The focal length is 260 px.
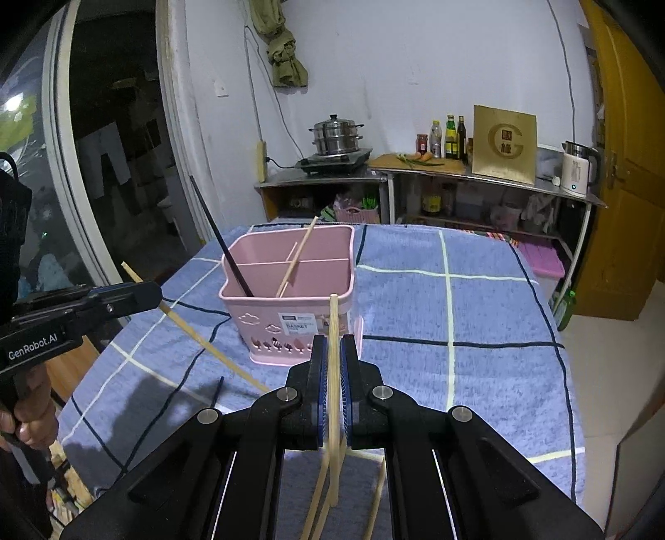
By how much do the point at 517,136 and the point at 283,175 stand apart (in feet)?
4.028

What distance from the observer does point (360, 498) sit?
0.537 ft

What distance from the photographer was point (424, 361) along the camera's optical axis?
10.95 inches

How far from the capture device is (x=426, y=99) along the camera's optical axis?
1112 millimetres

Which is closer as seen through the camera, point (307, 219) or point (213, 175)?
point (213, 175)

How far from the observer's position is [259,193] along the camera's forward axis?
1382mm

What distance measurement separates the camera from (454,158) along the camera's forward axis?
1.190 m

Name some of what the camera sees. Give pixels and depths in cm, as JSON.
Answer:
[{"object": "tabletop", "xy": [491, 316], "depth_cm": 31.2}]

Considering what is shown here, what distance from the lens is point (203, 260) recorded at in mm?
584

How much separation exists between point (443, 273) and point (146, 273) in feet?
9.020

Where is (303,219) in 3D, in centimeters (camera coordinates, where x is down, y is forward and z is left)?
(-34.9, 146.2, 16.1)

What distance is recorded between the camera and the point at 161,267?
2193mm

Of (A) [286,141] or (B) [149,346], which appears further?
(A) [286,141]

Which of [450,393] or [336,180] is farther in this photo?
[336,180]

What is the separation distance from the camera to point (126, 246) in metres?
2.512

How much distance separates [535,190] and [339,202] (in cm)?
96.0

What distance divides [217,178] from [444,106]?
128.8 centimetres

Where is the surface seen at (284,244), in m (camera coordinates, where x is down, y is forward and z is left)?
(-0.043, 0.316, 0.058)
